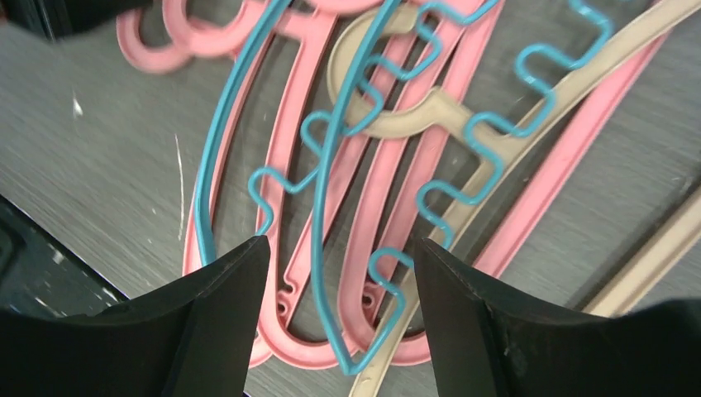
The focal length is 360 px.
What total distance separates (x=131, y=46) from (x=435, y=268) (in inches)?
11.52

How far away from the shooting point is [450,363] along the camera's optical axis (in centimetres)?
10.1

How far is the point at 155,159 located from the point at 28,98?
138 mm

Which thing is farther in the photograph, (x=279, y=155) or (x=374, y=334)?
(x=279, y=155)

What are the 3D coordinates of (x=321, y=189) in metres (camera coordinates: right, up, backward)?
(-0.014, 0.008, -0.211)

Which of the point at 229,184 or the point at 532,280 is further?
the point at 229,184

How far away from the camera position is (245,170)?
25.9cm

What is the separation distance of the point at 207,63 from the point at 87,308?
0.703 ft

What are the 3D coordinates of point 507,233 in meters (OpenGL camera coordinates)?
(0.096, -0.018, -0.214)

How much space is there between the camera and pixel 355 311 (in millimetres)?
226

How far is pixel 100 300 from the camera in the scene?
0.28 m

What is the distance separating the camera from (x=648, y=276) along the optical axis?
20.1cm

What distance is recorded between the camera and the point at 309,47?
238 mm

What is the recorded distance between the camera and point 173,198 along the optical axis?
0.884 feet

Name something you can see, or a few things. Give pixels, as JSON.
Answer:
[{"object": "beige hanger", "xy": [431, 108]}]

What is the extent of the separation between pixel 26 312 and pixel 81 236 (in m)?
0.08

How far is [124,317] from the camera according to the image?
0.07m

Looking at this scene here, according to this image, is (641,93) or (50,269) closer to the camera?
(641,93)
